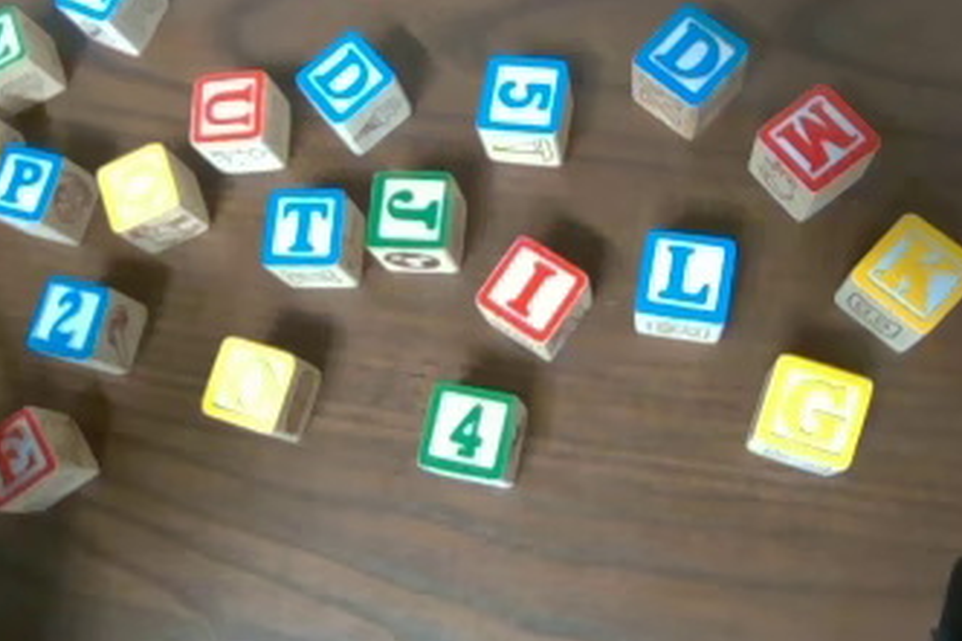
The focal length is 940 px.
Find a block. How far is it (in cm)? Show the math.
Location: (919, 271)
Edge pixels: (864, 327), (950, 241)
Size in pixels = √((950 − 864)² + (327 − 241)²) = 122 px
True size ≈ 3.9 cm
Distance from the camera = focal length × true size ÷ size in pixels = 940 × 3.9 ÷ 122 = 30.0 cm
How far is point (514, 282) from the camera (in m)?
0.330
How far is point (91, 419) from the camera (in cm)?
38.5
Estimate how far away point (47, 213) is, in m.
0.379
